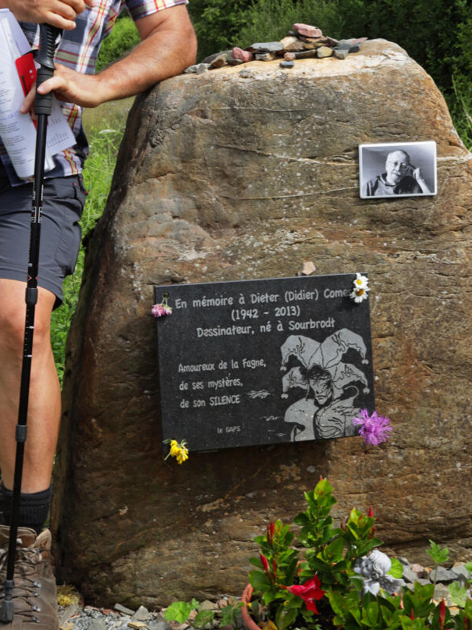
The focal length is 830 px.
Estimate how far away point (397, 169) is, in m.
2.705
